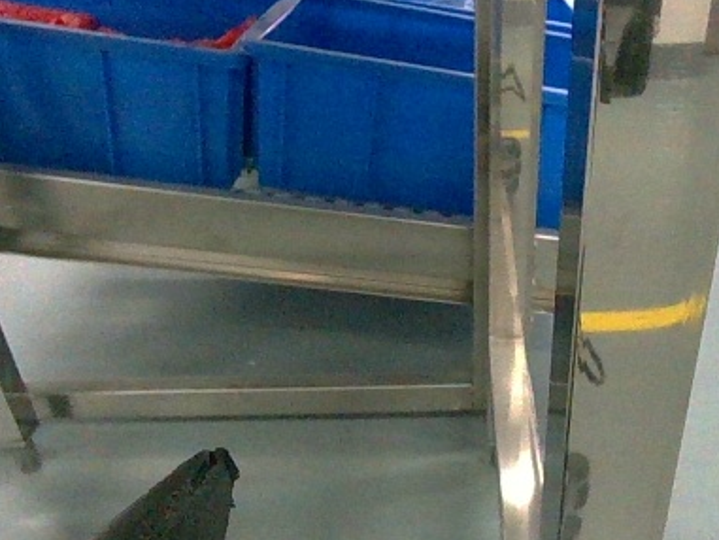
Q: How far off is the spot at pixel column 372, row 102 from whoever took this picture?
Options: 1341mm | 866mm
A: 866mm
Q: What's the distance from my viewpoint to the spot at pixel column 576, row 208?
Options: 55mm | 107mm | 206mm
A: 206mm
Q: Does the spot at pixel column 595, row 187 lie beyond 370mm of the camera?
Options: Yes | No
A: No
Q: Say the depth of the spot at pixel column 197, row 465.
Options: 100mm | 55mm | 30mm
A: 100mm
